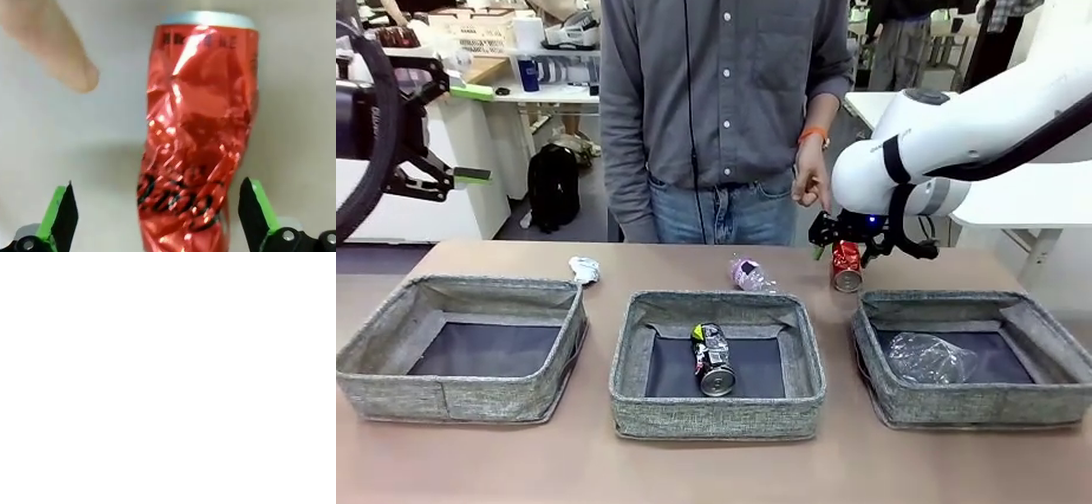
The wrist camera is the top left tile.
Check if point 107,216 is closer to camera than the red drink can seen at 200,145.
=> no
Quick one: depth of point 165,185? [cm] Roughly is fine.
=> 14 centimeters
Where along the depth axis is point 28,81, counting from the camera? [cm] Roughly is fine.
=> 19 centimeters
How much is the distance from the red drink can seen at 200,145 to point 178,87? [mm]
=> 28 millimeters
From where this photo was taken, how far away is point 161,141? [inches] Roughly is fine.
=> 6 inches
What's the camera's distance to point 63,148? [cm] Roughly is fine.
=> 19 centimeters
